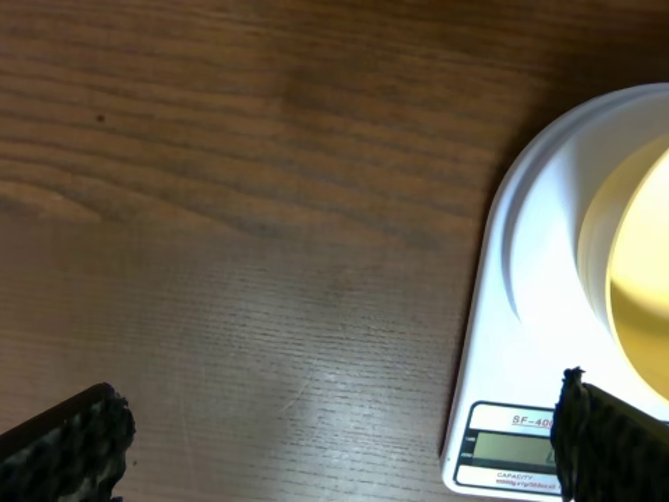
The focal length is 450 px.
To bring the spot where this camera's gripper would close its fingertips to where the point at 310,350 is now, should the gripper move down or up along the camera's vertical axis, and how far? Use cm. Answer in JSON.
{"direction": "down", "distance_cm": 2.1}

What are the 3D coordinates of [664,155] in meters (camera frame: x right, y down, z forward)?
(0.110, -0.032, 0.147)

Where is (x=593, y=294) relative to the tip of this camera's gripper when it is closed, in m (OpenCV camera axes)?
(0.100, -0.017, 0.077)

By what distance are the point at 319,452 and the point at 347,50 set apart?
218 mm

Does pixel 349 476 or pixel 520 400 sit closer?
pixel 520 400

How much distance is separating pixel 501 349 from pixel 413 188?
0.09 m

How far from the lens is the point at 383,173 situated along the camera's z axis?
9.06 inches

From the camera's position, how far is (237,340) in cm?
24.9

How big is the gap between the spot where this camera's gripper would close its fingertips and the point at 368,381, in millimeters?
162

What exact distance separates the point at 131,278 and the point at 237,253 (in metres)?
0.06

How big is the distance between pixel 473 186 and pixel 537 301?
6.5 cm

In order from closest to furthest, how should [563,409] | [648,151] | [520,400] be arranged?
[563,409], [648,151], [520,400]

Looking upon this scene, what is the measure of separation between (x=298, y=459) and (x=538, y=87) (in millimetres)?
239

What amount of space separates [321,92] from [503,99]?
3.55 inches

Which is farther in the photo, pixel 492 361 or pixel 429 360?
pixel 429 360

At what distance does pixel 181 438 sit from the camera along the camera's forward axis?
0.857ft

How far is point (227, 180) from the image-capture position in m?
0.23

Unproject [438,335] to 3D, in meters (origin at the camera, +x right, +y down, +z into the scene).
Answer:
(0.056, 0.046, 0.245)

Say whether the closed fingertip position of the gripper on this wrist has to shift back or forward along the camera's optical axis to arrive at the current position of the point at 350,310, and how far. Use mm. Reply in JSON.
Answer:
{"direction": "forward", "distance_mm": 149}

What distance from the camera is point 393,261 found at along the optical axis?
0.782ft

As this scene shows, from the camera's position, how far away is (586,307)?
20.7cm

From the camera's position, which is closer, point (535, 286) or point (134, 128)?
point (535, 286)

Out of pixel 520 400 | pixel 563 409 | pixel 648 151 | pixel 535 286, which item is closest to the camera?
pixel 563 409

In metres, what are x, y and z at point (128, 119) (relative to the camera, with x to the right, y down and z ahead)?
(-0.104, -0.066, 0.229)

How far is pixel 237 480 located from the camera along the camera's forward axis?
26.6cm

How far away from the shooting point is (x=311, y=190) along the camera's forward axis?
0.23m

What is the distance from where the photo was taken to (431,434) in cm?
25.7
